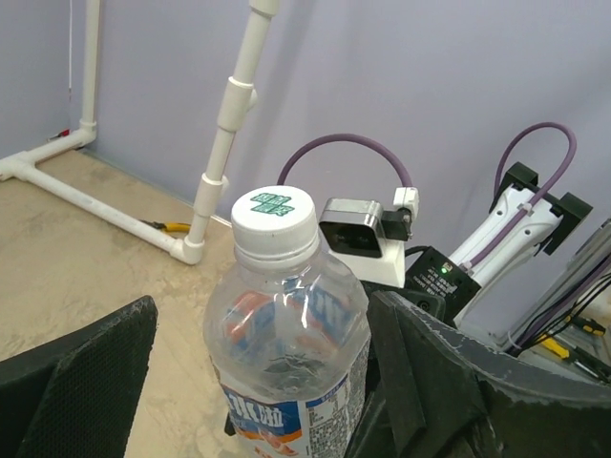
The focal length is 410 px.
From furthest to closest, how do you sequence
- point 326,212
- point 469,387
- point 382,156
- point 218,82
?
point 218,82 > point 382,156 > point 326,212 > point 469,387

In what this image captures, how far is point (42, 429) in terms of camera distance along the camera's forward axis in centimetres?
7.1

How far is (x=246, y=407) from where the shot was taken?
15.6cm

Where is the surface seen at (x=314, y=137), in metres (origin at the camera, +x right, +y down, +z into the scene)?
(0.015, -0.163, 0.738)

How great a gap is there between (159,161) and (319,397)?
0.813 metres

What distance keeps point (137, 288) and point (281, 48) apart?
0.452 meters

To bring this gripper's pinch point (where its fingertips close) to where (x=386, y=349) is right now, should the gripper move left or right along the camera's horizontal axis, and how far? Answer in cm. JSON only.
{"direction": "right", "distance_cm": 3.8}

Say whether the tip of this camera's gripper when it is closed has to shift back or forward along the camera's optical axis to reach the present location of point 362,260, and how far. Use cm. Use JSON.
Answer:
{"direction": "forward", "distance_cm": 15.4}

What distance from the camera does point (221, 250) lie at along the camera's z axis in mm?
750

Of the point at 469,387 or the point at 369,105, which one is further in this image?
the point at 369,105

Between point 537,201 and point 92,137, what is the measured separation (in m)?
0.840

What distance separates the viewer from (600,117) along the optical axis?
0.591m

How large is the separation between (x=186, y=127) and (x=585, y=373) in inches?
36.86

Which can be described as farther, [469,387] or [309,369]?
[309,369]

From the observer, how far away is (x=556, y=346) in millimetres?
844

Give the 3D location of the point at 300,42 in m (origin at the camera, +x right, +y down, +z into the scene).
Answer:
(-0.009, -0.303, 0.667)

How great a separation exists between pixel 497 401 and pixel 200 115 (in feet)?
2.609

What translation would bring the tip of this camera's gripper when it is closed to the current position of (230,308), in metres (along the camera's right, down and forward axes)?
(-0.014, 0.003, 0.000)

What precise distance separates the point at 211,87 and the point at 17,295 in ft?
1.522

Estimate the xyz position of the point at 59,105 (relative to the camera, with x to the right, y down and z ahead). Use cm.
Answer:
(-51.8, -26.0, 84.1)

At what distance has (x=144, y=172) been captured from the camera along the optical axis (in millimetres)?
894

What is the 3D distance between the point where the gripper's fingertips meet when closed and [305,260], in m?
0.022

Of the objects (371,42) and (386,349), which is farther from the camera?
(371,42)

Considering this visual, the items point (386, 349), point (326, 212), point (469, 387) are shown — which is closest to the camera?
point (469, 387)

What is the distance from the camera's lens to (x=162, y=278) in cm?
65.2

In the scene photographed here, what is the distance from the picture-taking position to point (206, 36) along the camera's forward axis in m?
0.707

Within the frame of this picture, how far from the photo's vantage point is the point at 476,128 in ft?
2.124
